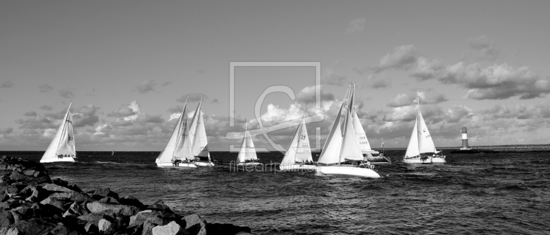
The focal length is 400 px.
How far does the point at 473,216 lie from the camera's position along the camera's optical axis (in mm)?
25047

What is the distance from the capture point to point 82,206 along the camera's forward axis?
17.0 m

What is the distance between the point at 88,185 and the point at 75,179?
29.2ft

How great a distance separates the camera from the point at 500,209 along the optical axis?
27562 millimetres

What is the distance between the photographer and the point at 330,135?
56.0 meters

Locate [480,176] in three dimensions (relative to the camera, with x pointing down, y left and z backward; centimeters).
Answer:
(826, -2884, -5622)

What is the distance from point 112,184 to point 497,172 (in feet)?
184

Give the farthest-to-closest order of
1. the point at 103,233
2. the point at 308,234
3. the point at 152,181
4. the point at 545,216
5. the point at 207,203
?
the point at 152,181, the point at 207,203, the point at 545,216, the point at 308,234, the point at 103,233

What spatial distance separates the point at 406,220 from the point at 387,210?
3776 mm

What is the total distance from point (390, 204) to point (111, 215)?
20865 millimetres

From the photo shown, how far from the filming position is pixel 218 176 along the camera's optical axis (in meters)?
58.4

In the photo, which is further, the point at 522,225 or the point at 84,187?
the point at 84,187

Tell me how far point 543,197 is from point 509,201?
4759mm

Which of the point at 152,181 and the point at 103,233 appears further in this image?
the point at 152,181

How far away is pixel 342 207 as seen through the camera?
29.2m

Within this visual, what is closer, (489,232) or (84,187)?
(489,232)

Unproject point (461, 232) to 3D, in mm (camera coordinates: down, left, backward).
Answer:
(6015, -9749, -20891)

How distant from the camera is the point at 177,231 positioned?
12594mm

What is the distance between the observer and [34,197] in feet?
63.4

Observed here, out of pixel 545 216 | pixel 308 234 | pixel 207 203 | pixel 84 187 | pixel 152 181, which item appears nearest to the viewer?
pixel 308 234

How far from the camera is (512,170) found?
227 feet

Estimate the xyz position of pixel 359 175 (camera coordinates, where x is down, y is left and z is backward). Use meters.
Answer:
(7.63, -11.05, -52.50)

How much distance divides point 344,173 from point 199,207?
29.2 meters
